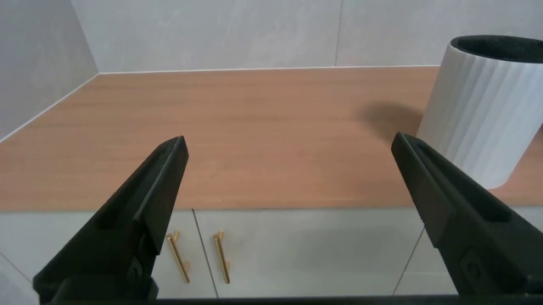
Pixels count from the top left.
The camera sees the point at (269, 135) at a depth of 565mm.
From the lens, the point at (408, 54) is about 885mm away.
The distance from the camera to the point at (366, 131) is 569mm.
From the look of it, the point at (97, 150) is 530mm from the camera.
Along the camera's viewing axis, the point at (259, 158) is 499mm out.
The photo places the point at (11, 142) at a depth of 560mm.
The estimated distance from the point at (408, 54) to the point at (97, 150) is 913mm.
